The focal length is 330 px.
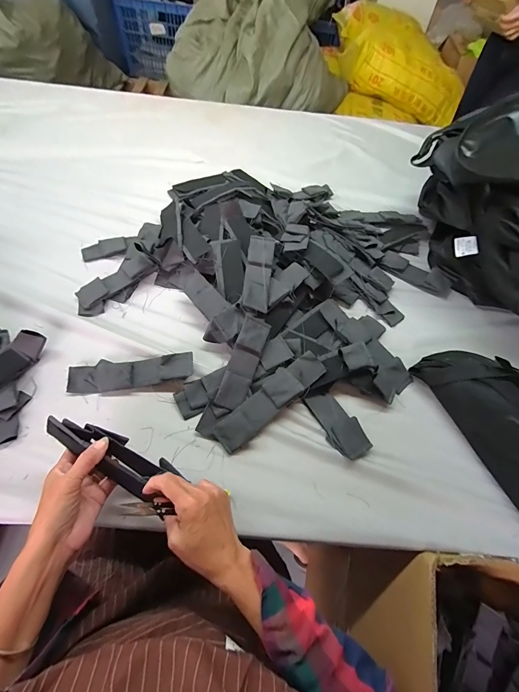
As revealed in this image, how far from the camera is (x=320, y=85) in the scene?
5.534 ft

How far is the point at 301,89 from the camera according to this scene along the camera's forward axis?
65.09 inches

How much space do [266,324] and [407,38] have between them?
221.8 centimetres

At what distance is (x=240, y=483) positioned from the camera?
46.8cm

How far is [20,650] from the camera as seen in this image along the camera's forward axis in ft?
1.012

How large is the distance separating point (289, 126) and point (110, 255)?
738 mm

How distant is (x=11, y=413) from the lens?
0.488 meters

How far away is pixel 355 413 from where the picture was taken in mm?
534

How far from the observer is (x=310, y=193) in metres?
0.824

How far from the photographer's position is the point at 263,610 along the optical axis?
0.335 metres

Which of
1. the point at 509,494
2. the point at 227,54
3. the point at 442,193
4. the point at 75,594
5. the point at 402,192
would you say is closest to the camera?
the point at 75,594

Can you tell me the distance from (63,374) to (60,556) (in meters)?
0.273

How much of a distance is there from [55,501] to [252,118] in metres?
1.144

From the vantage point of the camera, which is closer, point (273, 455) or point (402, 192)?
point (273, 455)

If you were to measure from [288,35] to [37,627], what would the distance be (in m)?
2.113

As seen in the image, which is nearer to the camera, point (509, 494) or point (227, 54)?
point (509, 494)

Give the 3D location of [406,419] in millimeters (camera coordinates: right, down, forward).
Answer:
(236, 118, 528)

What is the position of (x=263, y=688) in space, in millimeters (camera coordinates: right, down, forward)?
(3, 278, 266)

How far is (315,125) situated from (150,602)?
123.7cm

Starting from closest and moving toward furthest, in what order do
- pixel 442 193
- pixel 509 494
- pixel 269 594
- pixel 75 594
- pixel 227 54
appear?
pixel 269 594 → pixel 75 594 → pixel 509 494 → pixel 442 193 → pixel 227 54

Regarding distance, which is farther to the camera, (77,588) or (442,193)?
(442,193)

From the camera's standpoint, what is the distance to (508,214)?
1.733 feet

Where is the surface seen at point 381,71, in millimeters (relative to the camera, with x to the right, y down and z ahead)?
(661, -1485, 1772)
